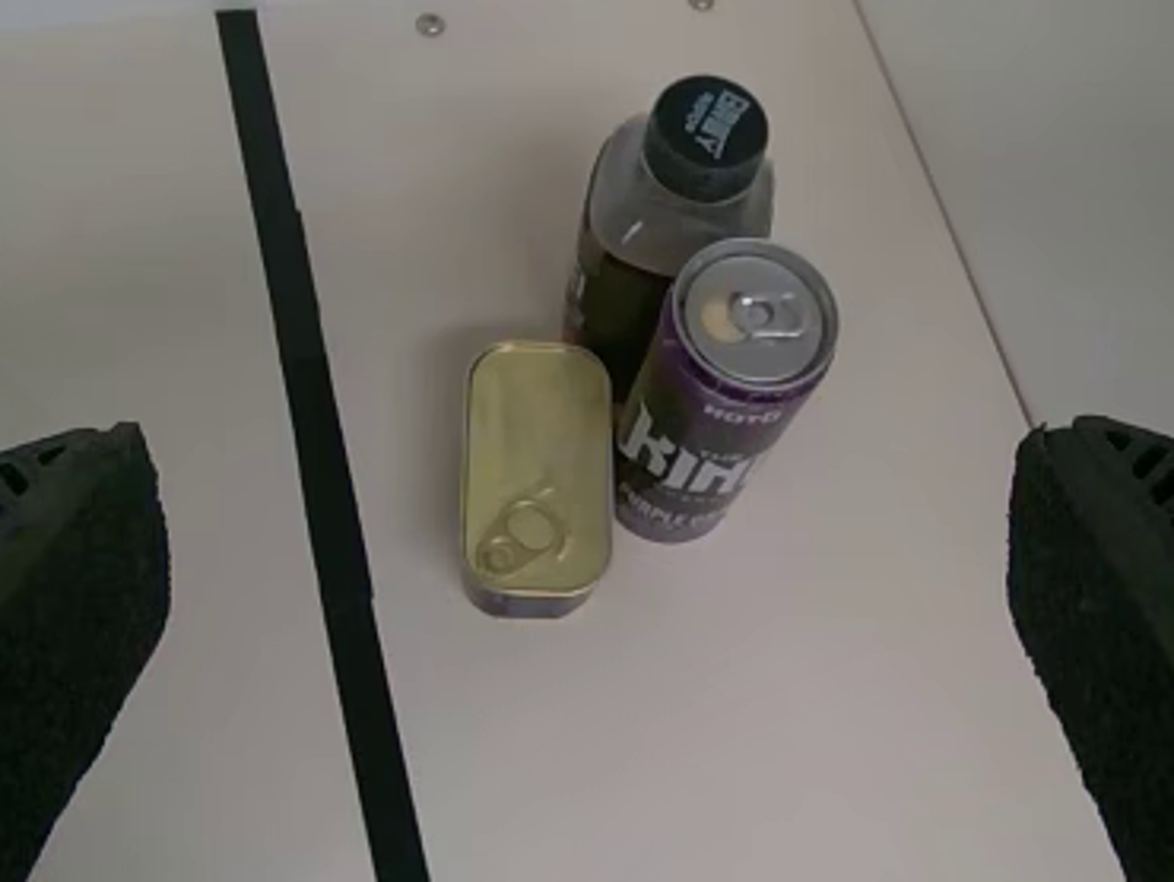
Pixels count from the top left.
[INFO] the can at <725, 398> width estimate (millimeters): 51
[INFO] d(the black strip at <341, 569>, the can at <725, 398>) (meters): 0.187
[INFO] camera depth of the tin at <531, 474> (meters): 0.471
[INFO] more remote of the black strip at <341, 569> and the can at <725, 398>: black strip
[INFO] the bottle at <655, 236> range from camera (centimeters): 43.0
